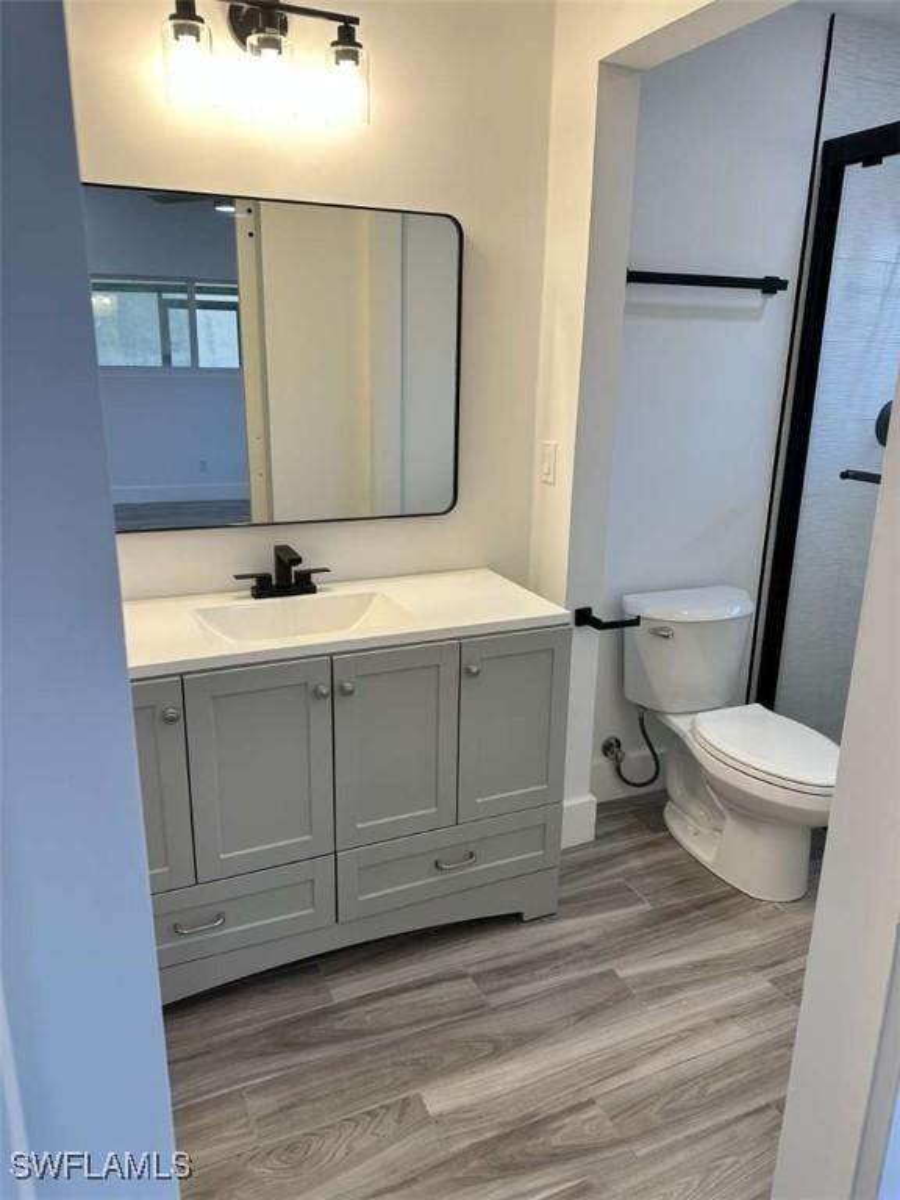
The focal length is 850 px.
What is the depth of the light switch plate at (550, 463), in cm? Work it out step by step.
Endpoints: (549, 441), (547, 485)
Physical size: about 13.1 cm
Size in the image = sqrt((549 - 547)^2 + (485 - 441)^2) = 44 px
Depth = focal length * physical size / size in the image = 850 * 13.1 / 44 = 253.1 cm
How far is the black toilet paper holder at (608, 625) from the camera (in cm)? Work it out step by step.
Endpoints: (573, 613), (639, 625)
Physical size: about 20.0 cm
Size in the image = sqrt((639 - 573)^2 + (625 - 613)^2) = 67 px
Depth = focal length * physical size / size in the image = 850 * 20.0 / 67 = 253.7 cm
